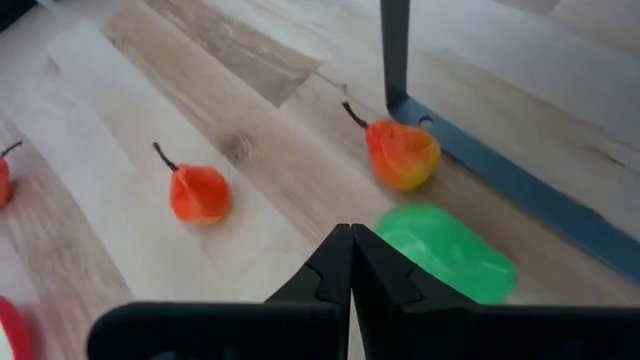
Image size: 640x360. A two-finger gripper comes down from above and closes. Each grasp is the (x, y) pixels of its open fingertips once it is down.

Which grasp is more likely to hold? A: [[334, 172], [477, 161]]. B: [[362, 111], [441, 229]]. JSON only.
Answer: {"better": "A", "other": "blocked"}

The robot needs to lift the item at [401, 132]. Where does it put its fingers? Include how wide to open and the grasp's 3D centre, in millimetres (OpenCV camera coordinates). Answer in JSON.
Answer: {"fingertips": [[352, 155], [451, 171]], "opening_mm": 49, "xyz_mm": [39, -9, 160]}

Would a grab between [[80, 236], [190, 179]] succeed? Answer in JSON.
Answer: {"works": false, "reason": "finger_hits_object"}

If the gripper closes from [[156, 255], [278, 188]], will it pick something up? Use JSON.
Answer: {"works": false, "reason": "slips"}

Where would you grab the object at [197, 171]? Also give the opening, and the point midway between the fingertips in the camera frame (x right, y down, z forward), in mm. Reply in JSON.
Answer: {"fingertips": [[179, 242], [232, 158]], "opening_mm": 54, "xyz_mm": [-62, 10, 178]}

